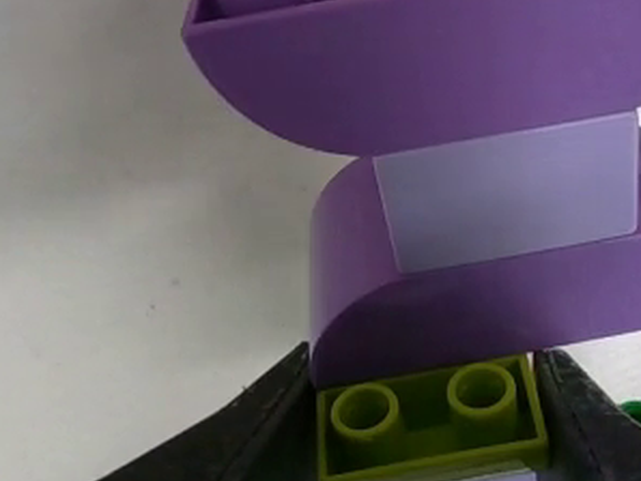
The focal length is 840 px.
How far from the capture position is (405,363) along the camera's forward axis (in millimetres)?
120

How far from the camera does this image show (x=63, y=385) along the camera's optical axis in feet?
0.712

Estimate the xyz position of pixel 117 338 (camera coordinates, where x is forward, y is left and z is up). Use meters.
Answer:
(0.211, 0.048, -0.024)

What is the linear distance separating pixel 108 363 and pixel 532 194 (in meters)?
0.142

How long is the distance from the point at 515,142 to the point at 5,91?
12.0 cm

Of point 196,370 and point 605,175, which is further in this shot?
point 196,370

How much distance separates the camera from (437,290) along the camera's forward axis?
0.112 metres

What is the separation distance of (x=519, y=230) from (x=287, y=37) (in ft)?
0.125

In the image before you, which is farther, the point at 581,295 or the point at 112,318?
the point at 112,318

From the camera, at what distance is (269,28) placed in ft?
0.289

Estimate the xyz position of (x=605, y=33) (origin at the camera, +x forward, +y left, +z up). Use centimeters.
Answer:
(8.6, -3.0, 2.2)

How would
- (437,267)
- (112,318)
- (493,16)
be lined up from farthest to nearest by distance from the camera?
1. (112,318)
2. (437,267)
3. (493,16)

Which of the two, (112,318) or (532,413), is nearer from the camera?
(532,413)

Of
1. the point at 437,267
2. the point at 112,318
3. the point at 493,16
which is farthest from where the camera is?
the point at 112,318

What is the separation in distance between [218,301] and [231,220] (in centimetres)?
2.3

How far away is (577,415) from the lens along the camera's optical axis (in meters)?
0.101

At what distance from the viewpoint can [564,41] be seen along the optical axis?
0.087 meters

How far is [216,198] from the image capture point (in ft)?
0.636

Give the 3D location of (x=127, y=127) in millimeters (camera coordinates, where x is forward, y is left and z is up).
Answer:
(185, 39, 23)

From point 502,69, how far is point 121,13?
10.5cm

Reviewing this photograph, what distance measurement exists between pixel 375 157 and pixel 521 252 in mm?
24

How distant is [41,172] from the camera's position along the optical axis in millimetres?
189

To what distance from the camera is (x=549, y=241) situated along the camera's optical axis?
4.18 inches
